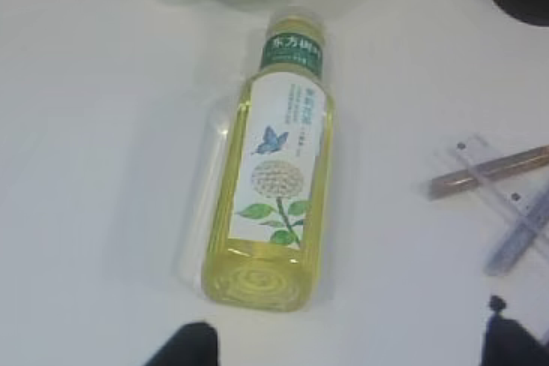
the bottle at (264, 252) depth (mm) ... 369
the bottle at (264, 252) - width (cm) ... 5.5
